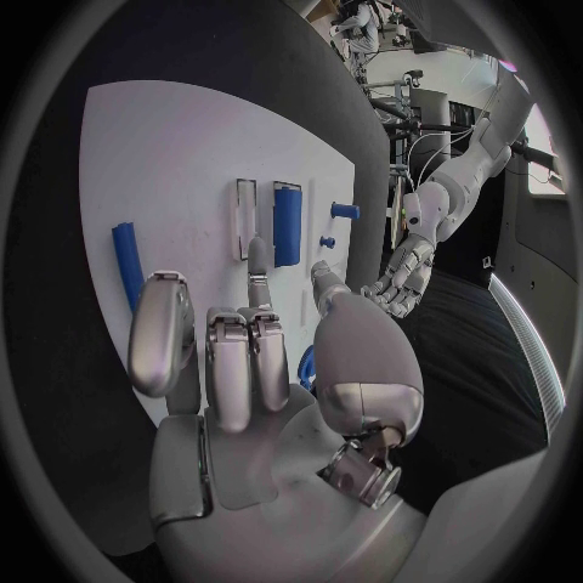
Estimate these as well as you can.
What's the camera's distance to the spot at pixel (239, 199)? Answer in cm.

12.0 cm

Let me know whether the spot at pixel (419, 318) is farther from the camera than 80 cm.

yes

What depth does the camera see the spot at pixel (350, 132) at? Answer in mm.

252 mm

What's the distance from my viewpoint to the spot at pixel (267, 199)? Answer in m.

0.151 m

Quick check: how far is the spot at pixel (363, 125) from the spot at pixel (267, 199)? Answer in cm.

34.8 cm

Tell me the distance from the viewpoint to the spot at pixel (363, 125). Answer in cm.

29.1 cm

